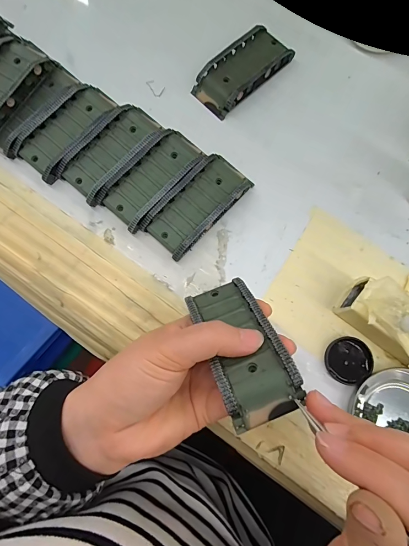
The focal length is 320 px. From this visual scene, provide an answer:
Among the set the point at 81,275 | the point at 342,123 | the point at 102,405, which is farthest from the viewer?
the point at 342,123

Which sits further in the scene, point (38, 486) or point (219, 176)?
point (219, 176)

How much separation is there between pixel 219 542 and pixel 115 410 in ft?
0.524

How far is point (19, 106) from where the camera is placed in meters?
0.283

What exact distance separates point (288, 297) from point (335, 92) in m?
0.209

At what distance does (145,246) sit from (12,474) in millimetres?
175

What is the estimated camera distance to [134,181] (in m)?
0.276

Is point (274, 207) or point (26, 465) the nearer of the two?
point (26, 465)

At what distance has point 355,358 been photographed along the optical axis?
0.256 metres

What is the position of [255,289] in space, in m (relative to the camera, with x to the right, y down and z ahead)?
(0.043, 0.014, 0.269)

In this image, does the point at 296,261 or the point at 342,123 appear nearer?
the point at 296,261

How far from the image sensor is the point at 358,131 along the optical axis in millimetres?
306

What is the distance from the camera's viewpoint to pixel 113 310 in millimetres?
255

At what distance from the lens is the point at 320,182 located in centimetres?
29.1

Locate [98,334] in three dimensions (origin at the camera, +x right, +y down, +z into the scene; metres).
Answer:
(-0.084, 0.048, 0.255)

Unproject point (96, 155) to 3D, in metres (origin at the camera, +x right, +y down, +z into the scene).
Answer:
(-0.094, -0.103, 0.282)

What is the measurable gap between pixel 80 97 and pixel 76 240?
13.2cm

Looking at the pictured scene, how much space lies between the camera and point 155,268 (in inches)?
10.70

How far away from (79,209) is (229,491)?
33.8 centimetres

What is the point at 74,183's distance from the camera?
0.277m

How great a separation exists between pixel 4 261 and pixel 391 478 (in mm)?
291

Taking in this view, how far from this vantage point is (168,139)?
282 millimetres

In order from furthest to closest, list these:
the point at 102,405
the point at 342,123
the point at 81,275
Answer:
the point at 342,123, the point at 81,275, the point at 102,405
